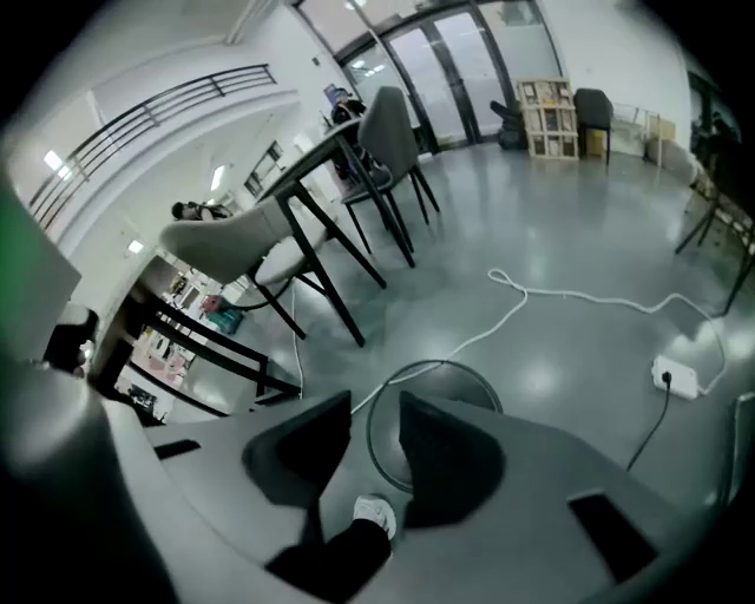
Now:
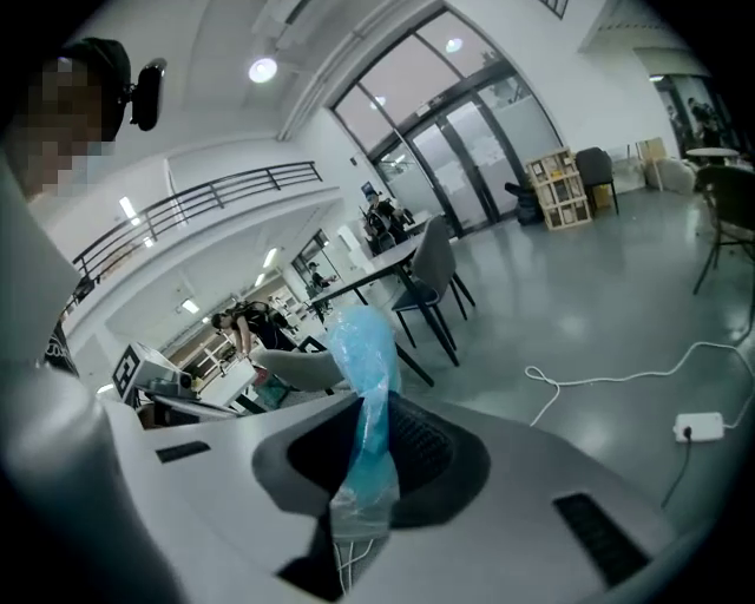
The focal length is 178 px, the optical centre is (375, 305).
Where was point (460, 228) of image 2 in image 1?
[435, 143]
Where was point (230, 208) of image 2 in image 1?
[167, 125]
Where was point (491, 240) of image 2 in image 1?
[467, 158]
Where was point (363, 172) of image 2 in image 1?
[327, 73]
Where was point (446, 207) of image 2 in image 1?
[422, 118]
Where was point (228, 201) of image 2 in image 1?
[165, 118]
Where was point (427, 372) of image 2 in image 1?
[381, 274]
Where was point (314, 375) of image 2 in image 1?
[222, 253]
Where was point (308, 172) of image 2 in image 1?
[260, 76]
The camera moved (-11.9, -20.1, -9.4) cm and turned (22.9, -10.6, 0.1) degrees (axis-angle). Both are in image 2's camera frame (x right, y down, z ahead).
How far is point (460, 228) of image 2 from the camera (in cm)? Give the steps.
Match in image 1: (435, 143)
Lens distortion: too large to triangulate
Depth by eye ≈ 338.8 cm
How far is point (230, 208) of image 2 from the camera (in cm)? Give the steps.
Match in image 1: (167, 125)
Lens distortion: too large to triangulate
Depth by eye ≈ 229.6 cm
